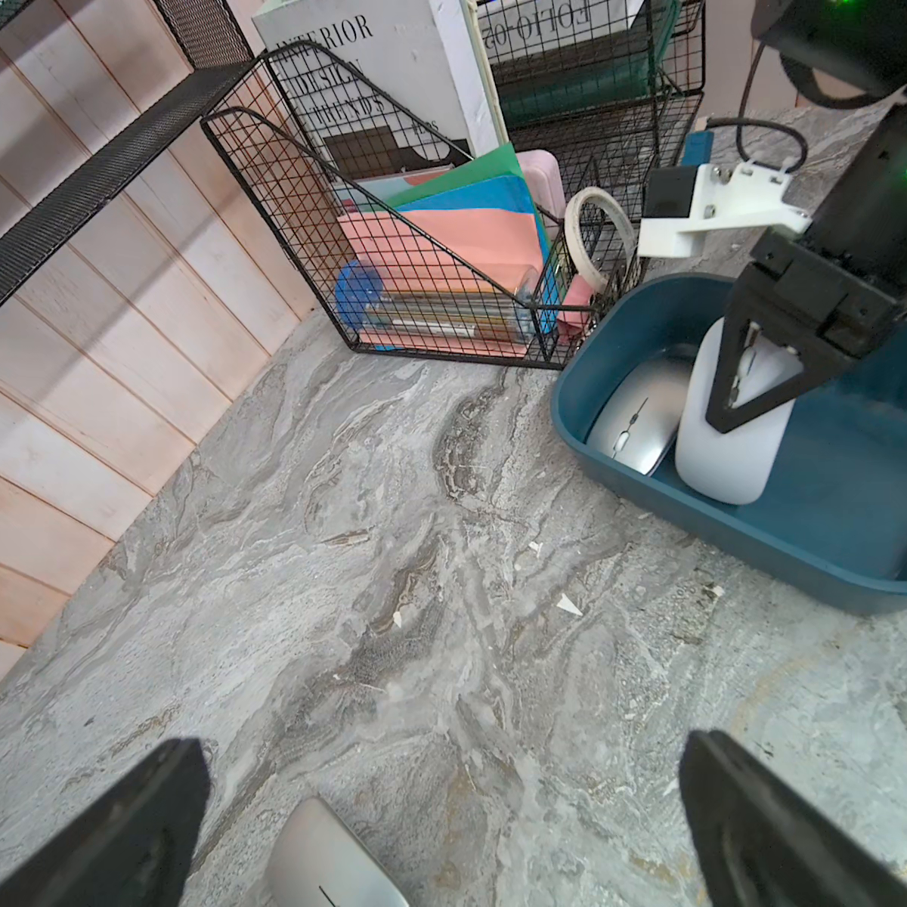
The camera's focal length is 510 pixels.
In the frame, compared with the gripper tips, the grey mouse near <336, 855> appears lower.
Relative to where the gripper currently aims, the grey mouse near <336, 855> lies 6.4cm to the left and 24.6cm down.
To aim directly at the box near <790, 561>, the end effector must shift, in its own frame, down.
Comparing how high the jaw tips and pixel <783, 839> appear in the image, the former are higher.
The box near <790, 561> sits 25.0cm from the gripper's fingertips.
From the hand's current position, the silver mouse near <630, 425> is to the right.
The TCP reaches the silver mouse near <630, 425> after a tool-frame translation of 13.7cm to the right, 5.7cm down and 28.0cm forward.
